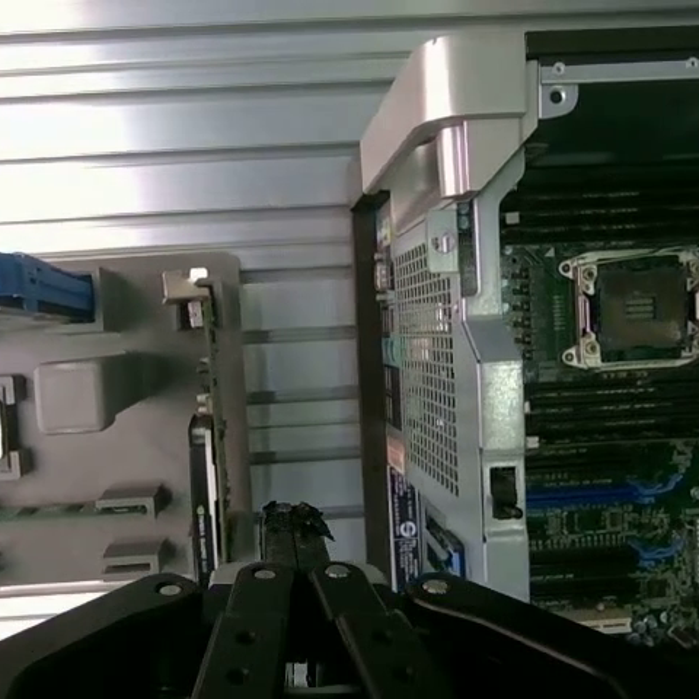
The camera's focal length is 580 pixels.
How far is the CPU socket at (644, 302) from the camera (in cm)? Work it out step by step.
True span ≈ 7.5 cm
Edge pixels: (643, 249), (646, 368)
Apparent span = √((646 - 643)² + (368 - 249)²) = 119 px
Distance from the camera = focal length × true span / apparent span = 580 × 7.5 / 119 = 36.6 cm
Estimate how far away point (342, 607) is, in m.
0.095
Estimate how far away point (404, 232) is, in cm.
29.8
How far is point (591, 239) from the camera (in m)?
0.356
